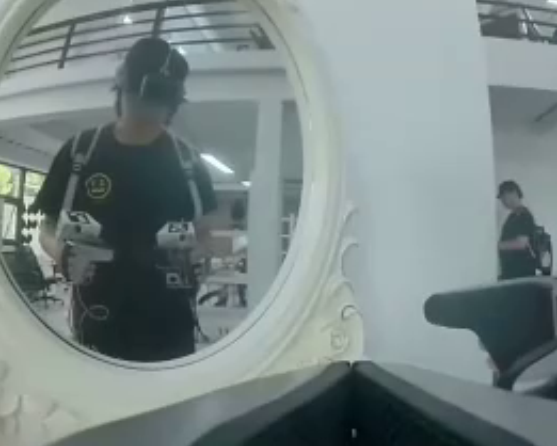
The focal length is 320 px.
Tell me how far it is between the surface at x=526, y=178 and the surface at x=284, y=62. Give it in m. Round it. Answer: Somewhere around 3.91 m.
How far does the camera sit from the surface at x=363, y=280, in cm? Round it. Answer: Approximately 77 cm.
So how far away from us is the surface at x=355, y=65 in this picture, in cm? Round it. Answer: Approximately 82 cm.
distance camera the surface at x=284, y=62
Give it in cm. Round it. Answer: 55 cm.
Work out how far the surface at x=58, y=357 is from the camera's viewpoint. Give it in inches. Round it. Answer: It's roughly 13 in from the lens.
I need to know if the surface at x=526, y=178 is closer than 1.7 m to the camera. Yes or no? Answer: No.
